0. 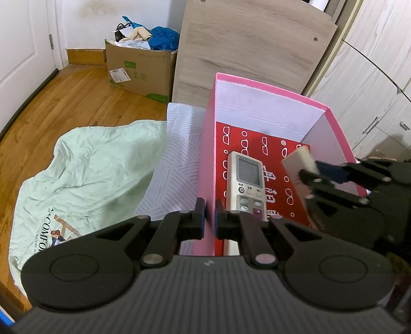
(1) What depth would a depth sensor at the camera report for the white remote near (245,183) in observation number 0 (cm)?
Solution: The camera is 23.3 cm from the white remote near (245,183) in observation number 0.
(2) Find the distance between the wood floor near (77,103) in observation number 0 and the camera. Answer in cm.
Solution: Around 76.0 cm.
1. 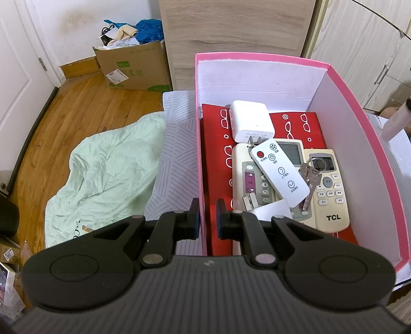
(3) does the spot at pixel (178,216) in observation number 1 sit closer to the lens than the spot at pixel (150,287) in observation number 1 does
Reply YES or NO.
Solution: NO
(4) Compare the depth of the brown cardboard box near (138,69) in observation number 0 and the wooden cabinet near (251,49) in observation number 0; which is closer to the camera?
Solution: The wooden cabinet is closer.
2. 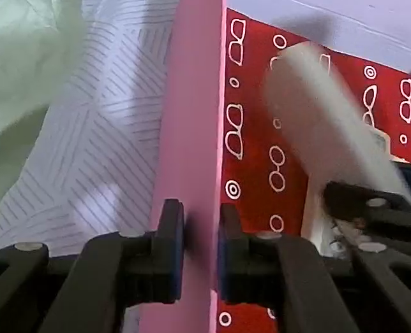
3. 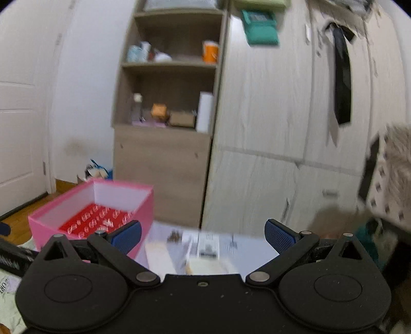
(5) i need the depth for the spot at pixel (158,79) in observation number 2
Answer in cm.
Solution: Estimated at 29.1 cm.
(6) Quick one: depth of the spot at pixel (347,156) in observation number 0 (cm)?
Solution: It's 22.5 cm away.
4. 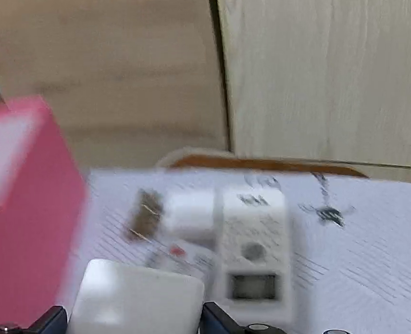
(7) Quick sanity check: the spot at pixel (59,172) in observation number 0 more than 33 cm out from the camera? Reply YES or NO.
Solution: YES
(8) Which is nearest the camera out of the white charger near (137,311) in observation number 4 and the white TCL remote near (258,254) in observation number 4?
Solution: It's the white charger.
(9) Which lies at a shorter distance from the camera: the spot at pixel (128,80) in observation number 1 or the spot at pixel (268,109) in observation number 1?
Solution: The spot at pixel (268,109) in observation number 1 is the nearer one.
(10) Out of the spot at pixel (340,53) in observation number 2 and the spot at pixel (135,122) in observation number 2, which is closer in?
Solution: The spot at pixel (135,122) in observation number 2 is nearer.
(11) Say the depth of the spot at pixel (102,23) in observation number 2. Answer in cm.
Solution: The depth is 30.6 cm.
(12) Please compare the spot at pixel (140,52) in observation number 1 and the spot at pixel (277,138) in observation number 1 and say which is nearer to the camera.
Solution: The spot at pixel (277,138) in observation number 1, by the look of it.
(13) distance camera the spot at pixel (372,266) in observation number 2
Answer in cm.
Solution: Close to 8.5 cm.
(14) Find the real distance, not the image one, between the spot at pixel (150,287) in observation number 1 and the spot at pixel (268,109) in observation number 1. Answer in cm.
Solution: ~30.5 cm
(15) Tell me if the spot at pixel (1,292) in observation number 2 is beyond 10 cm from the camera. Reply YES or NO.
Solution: NO
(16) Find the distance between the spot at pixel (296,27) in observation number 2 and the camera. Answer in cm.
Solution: The camera is 31.3 cm from the spot at pixel (296,27) in observation number 2.
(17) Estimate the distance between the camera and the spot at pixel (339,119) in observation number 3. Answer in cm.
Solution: About 58.6 cm.
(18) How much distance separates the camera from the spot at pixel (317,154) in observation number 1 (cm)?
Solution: Roughly 24.2 cm.
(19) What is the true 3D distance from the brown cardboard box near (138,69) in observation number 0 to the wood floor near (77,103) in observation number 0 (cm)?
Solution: I get 36.4 cm.
